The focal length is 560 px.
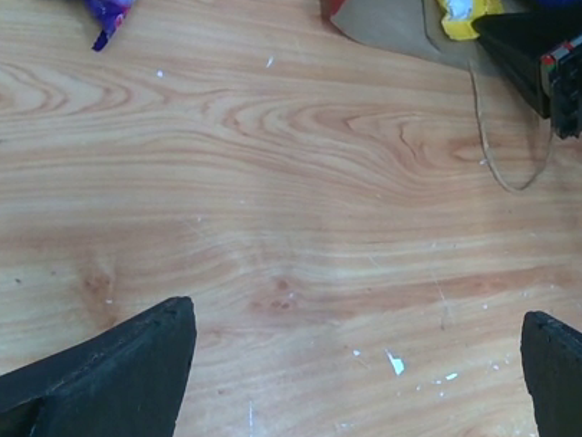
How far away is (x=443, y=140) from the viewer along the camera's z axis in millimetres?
376

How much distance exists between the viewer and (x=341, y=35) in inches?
14.08

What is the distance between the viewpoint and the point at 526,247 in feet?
1.271

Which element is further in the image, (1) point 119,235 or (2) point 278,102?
(2) point 278,102

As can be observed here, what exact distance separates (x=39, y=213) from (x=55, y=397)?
0.199m

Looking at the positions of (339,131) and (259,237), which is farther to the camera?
(339,131)

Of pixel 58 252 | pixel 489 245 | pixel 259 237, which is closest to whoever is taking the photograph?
pixel 58 252

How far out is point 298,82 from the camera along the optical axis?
1.107 feet

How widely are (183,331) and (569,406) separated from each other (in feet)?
0.299

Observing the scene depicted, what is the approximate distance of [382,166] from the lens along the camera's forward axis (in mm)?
350

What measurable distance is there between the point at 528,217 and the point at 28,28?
329 mm

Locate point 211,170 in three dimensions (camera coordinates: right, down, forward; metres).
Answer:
(-0.041, -0.025, 0.304)

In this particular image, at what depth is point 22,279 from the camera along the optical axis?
0.258m

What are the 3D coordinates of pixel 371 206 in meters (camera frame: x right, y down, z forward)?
(0.049, -0.007, 0.340)

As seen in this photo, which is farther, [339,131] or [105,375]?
[339,131]

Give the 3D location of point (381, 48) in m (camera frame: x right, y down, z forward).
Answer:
(0.060, -0.111, 0.368)

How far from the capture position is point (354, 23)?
363mm

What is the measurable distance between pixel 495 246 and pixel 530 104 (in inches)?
4.19

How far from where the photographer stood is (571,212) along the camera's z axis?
41.6 centimetres

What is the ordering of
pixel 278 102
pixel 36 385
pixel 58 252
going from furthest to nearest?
pixel 278 102 > pixel 58 252 > pixel 36 385

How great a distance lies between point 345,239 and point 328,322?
1.97 inches

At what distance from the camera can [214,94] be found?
314 millimetres

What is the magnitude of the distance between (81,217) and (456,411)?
0.240 m
